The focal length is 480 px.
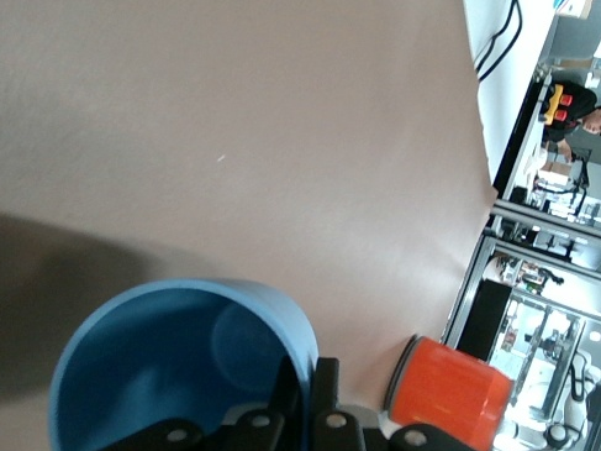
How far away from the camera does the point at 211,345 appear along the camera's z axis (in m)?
0.235

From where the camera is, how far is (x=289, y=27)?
0.277 m

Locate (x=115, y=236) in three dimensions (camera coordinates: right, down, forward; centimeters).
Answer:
(-8.1, 0.5, 21.8)

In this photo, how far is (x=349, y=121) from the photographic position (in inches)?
15.24

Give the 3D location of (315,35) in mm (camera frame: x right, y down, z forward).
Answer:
(10, -121, 304)

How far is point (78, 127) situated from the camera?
0.186 meters

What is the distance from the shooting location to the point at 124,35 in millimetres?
189

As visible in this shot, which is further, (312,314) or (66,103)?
(312,314)

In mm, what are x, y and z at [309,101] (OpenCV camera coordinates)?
(6, -83, 322)

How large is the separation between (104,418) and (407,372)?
2.651 feet

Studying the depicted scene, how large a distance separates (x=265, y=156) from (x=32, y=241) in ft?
0.480

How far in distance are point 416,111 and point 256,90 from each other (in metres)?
0.302

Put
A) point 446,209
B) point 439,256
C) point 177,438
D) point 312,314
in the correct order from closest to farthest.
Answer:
1. point 177,438
2. point 312,314
3. point 446,209
4. point 439,256

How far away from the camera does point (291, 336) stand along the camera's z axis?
14.4cm

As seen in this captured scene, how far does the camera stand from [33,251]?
0.615 feet

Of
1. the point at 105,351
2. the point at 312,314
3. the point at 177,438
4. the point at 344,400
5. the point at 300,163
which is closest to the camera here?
the point at 177,438

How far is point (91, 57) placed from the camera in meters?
0.181

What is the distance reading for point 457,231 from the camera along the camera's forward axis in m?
1.019

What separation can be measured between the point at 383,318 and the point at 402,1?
0.439 meters

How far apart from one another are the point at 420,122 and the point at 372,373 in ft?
1.317

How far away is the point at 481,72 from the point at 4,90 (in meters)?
0.726

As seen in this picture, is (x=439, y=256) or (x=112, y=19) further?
(x=439, y=256)
